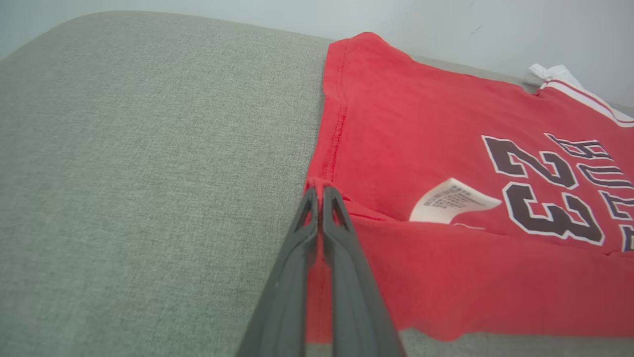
<question>Which is farther away in this picture, pixel 139,41 or the garment at 421,139?
A. pixel 139,41
B. the garment at 421,139</question>
<answer>A.</answer>
<question>Which is farther away in this picture, pixel 404,178 or pixel 396,57?
A. pixel 404,178
B. pixel 396,57</question>
<answer>B.</answer>
<question>Which is farther away in this picture, pixel 95,101 or pixel 104,29?
A. pixel 95,101
B. pixel 104,29</question>
<answer>B.</answer>
<question>Along the viewing direction, how far away is pixel 537,314?
A. 5.2 inches
B. 1.6 inches
C. 0.9 inches
D. 2.8 inches</question>
<answer>A.</answer>
<question>depth from camera for pixel 121,238
A. 5.0 inches
B. 3.3 inches</question>
<answer>A.</answer>
